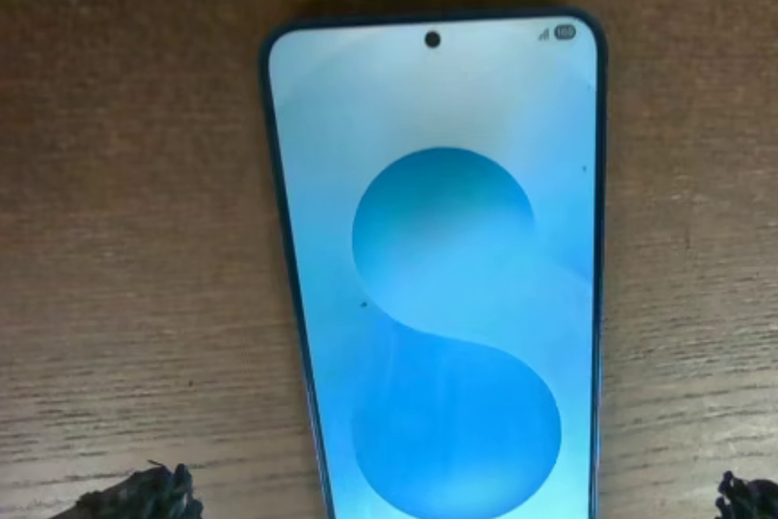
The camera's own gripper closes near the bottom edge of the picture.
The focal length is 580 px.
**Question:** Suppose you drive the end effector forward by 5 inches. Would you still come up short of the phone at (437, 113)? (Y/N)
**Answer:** N

